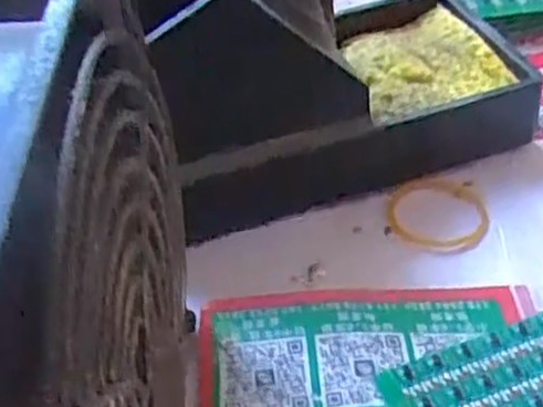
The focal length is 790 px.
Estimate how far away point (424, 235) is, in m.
0.251
